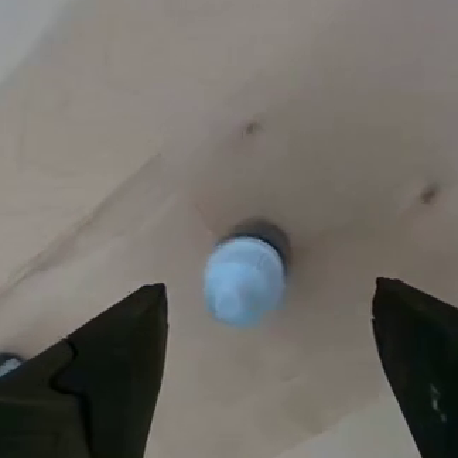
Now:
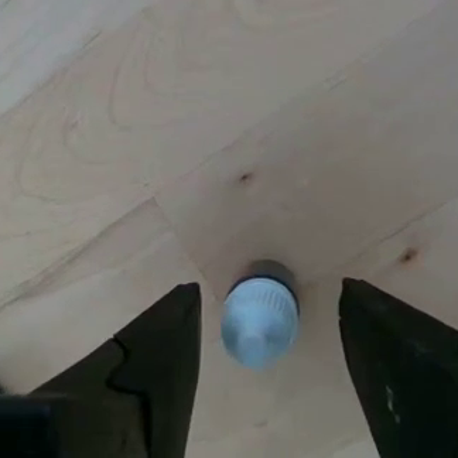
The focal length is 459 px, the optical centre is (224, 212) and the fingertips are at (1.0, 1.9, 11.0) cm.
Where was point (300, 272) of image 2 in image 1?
[308, 224]
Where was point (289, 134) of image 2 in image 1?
[290, 80]
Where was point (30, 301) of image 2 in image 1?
[45, 273]
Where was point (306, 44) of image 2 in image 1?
out of view
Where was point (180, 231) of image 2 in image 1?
[186, 190]
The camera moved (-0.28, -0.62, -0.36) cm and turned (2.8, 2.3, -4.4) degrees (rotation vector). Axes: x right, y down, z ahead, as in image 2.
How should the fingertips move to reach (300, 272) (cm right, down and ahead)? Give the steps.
In image 1: (308, 224)
Lens distortion: small
Without the rotation = (308, 224) rotated by (-2.8, -2.3, 4.4) degrees = (287, 252)
Shift in y = 252 − 272 = -20 px
Pixels from centre = 252 − 212 = 40 px
Depth = (focal length × move down − pixels from centre × move ahead) / shift = (459 × (-0.62) − 40 × (-0.36)) / (-20) = (-284.58 − (-14.4)) / (-20) = -270.18 / (-20) = 13.5 cm
Right of the camera = (x − centre x) × depth / focal length = (300 − 224) × 13.5 / 459 = 2.2 cm
Down from the camera = (y − centre y) × depth / focal length = (272 − 212) × 13.5 / 459 = 1.8 cm
Offset = (right, down, depth) − fingertips = (2.2, 1.8, 13.5) − (1.0, 1.9, 11.0) = (1.2, -0.1, 2.5) cm
Between the fingers? no
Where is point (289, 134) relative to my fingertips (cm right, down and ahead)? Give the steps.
In image 1: (290, 80)
Lens distortion: small
Without the rotation = (290, 80) rotated by (-2.8, -2.3, 4.4) degrees = (279, 109)
Shift in y = 109 − 134 = -25 px
Pixels from centre = 109 − 212 = -103 px
Depth = (focal length × move down − pixels from centre × move ahead) / shift = (459 × (-0.62) − (-103) × (-0.36)) / (-25) = (-284.58 − 37.08) / (-25) = -321.66 / (-25) = 12.9 cm
Right of the camera = (x − centre x) × depth / focal length = (289 − 224) × 12.9 / 459 = 1.8 cm
Down from the camera = (y − centre y) × depth / focal length = (134 − 212) × 12.9 / 459 = -2.2 cm
Offset = (right, down, depth) − fingertips = (1.8, -2.2, 12.9) − (1.0, 1.9, 11.0) = (0.8, -4.1, 1.9) cm
Between the fingers? no
